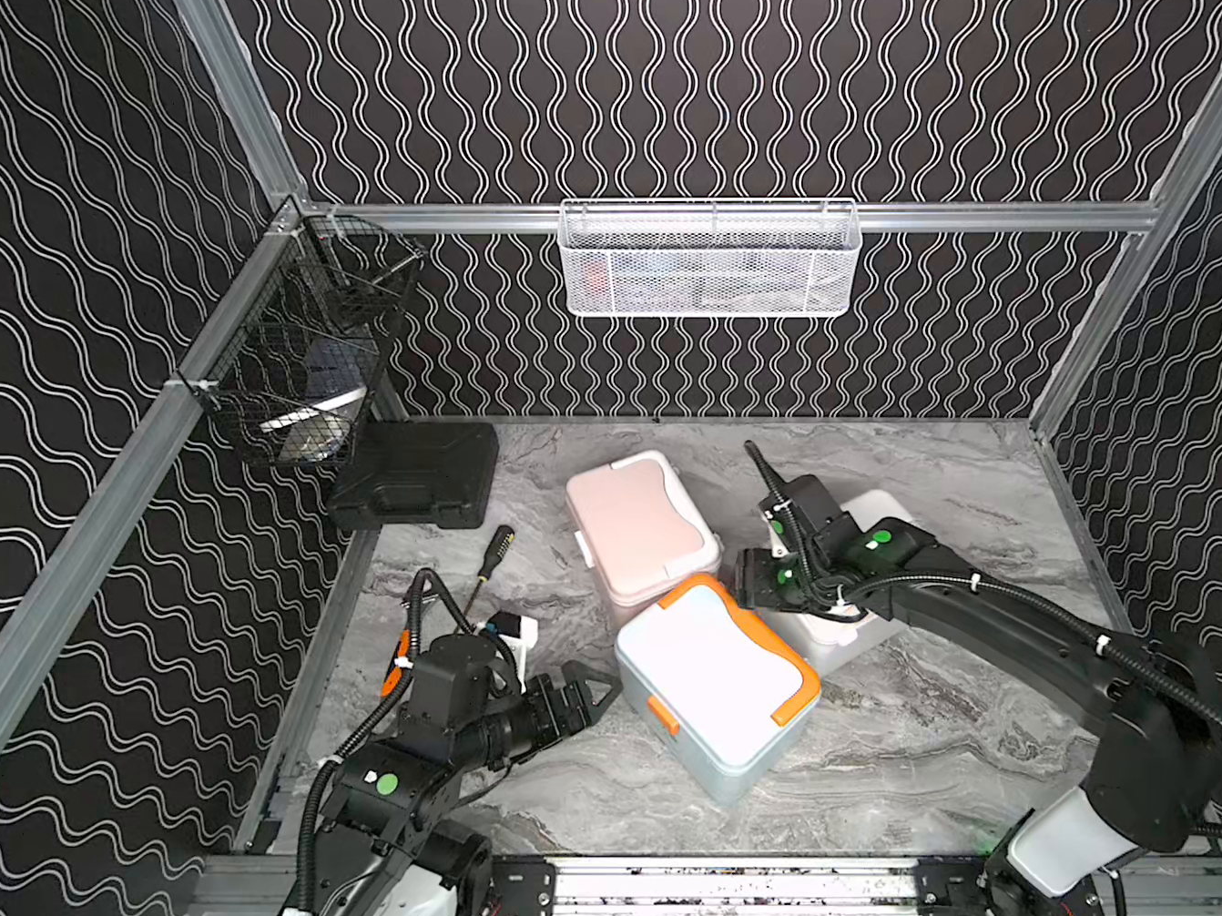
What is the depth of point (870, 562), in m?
0.585
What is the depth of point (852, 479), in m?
1.146
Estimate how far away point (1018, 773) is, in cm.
85.0
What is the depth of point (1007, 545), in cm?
106.7
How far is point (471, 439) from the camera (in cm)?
112.9
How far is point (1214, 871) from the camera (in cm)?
78.7
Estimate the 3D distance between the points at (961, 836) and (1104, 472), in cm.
63.1
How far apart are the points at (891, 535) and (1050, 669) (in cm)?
16.7
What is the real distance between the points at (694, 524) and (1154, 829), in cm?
57.0
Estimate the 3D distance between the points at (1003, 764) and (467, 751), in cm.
65.5
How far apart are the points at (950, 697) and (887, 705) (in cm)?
8.5
